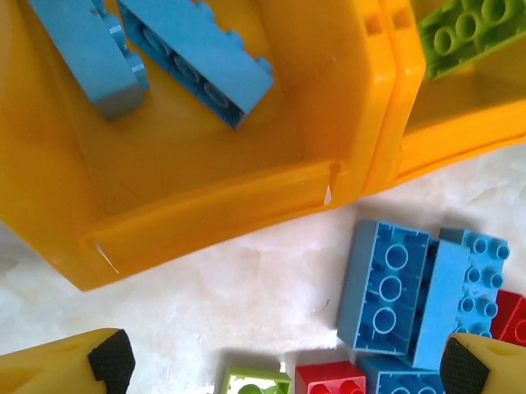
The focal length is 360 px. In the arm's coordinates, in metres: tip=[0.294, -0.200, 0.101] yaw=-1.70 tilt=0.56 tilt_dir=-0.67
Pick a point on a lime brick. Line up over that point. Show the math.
Lime brick: pixel (478, 28)
Going straight down, the gripper lands at: (231, 290)
Error right in the picture ≈ 0.107 m
Error up in the picture ≈ 0.125 m
Picture right, in the arm's axes = (cos(yaw), sin(yaw)) = (cos(-1.70), sin(-1.70)) = (-0.129, -0.992)
Picture up, in the arm's axes = (-sin(yaw), cos(yaw)) = (0.992, -0.129)
Move = error right × picture right + error up × picture up = 0.107 × (-0.129, -0.992) + 0.125 × (0.992, -0.129) = (0.110, -0.122) m
New position = tip + move = (0.294, -0.200) + (0.110, -0.122) = (0.404, -0.322) m
Length of the move = √(0.110² + (-0.122)²) = 0.164 m
Lined up before moving (within 0.02 m)? 0.164 ≥ 0.02, so no
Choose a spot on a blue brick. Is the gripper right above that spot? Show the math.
Blue brick: pixel (389, 288)
Going straight down, the gripper lands at: (231, 290)
Error right in the picture ≈ 0.078 m
Error up in the picture ≈ 0.001 m
Picture right, in the arm's axes = (cos(yaw), sin(yaw)) = (cos(-1.70), sin(-1.70)) = (-0.129, -0.992)
Picture up, in the arm's axes = (-sin(yaw), cos(yaw)) = (0.992, -0.129)
Move = error right × picture right + error up × picture up = 0.078 × (-0.129, -0.992) + 0.001 × (0.992, -0.129) = (-0.009, -0.078) m
New position = tip + move = (0.294, -0.200) + (-0.009, -0.078) = (0.285, -0.278) m
Length of the move = √((-0.009)² + (-0.078)²) = 0.079 m
Lined up (within 0.02 m)? 0.079 ≥ 0.02, so no
